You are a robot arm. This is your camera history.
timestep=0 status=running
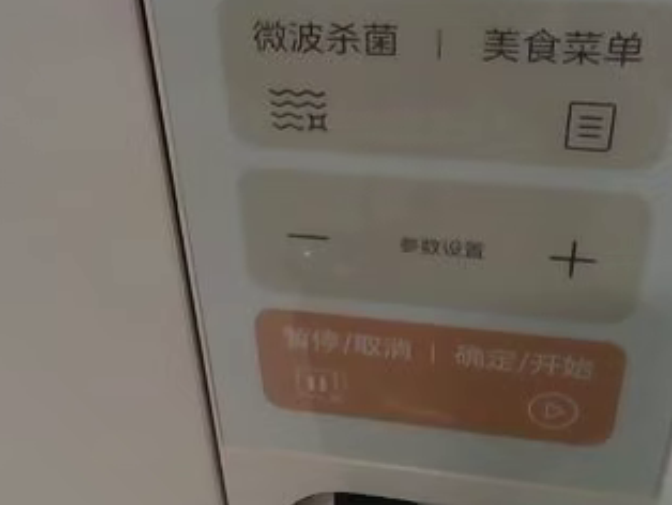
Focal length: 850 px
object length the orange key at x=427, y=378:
0.060 meters.
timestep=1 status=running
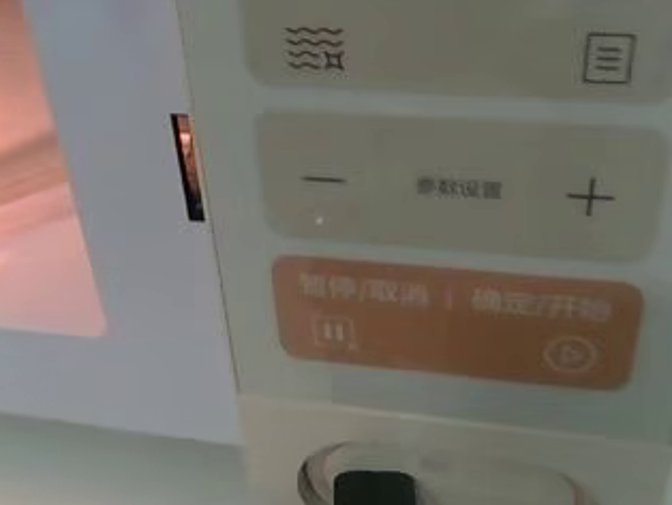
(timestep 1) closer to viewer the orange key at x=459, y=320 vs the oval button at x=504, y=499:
The orange key.
